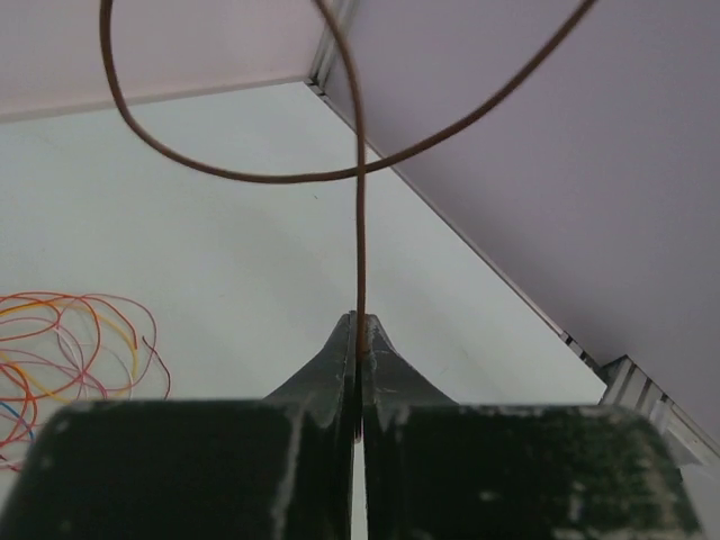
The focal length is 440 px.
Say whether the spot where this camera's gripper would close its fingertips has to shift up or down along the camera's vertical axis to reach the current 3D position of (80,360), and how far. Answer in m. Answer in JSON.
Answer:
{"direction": "down", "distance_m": 0.057}

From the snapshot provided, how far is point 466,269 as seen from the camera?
2.173 feet

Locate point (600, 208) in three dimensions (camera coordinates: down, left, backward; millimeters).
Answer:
(-92, -334, -617)

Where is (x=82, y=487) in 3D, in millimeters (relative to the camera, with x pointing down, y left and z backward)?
(15, 20, -31)

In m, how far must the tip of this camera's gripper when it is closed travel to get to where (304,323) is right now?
0.349

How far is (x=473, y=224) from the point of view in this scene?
0.760m

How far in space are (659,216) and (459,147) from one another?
1.000 ft

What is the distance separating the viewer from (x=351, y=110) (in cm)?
83.9

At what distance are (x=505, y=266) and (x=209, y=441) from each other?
761mm

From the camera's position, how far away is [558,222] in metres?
0.661

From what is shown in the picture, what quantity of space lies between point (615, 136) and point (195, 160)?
551mm

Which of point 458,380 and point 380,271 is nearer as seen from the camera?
point 458,380

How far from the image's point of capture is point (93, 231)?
45.3 cm

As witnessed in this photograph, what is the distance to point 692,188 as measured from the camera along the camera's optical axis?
53.9 cm

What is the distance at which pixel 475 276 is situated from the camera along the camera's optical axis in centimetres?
66.0

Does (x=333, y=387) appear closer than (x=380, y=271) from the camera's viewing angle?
Yes

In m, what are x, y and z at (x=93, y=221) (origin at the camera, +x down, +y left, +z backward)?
(-0.055, 0.285, -0.460)

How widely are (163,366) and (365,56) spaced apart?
625 mm

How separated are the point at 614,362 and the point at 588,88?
41.1 cm

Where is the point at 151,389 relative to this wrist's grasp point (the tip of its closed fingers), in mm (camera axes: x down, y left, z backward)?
(85, 185, -235)

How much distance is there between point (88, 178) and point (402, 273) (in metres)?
0.393

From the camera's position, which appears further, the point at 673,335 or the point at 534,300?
the point at 534,300

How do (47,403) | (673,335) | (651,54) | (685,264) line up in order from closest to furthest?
(47,403), (651,54), (685,264), (673,335)

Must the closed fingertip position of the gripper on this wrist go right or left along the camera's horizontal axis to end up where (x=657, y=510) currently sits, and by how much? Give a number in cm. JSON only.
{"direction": "right", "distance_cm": 2.2}

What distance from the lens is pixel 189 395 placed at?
395 mm

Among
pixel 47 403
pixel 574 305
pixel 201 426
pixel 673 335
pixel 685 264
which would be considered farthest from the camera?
pixel 574 305

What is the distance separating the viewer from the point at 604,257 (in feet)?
2.095
